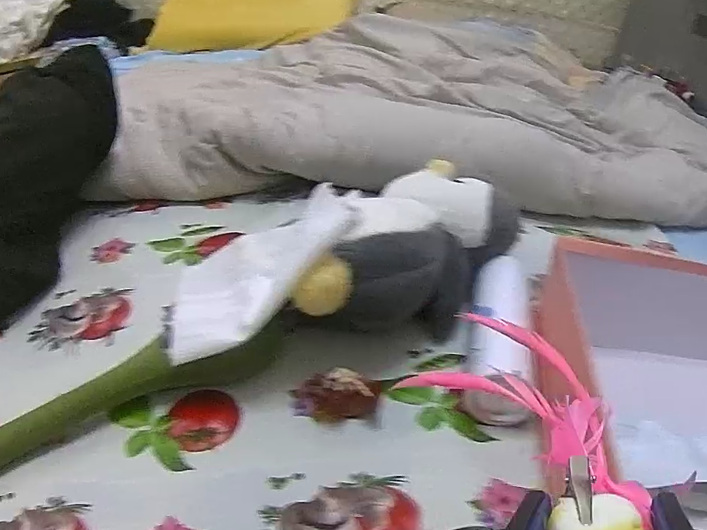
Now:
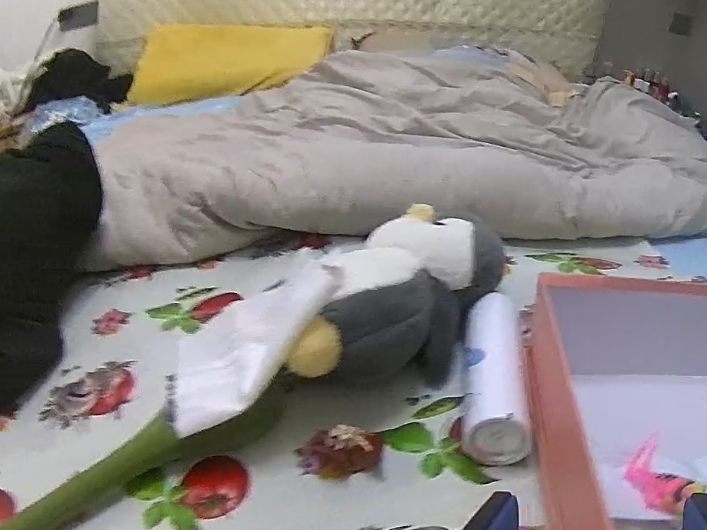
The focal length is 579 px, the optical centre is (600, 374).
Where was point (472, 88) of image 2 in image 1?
[496, 61]
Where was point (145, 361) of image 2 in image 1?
[143, 290]
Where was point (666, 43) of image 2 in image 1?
[687, 43]
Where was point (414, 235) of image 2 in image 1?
[431, 189]
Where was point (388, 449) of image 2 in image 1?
[386, 398]
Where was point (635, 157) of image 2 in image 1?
[651, 146]
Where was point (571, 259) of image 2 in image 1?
[582, 235]
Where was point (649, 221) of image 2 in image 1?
[662, 207]
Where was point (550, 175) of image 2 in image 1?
[568, 151]
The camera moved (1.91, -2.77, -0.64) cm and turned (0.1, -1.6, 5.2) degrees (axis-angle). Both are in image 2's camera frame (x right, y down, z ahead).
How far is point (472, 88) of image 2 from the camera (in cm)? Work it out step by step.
Match in image 1: (496, 61)
Lens distortion: too large to triangulate
Depth ≈ 100.7 cm
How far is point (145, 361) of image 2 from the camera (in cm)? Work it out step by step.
Match in image 1: (143, 290)
Lens distortion: too large to triangulate
Depth ≈ 46.0 cm
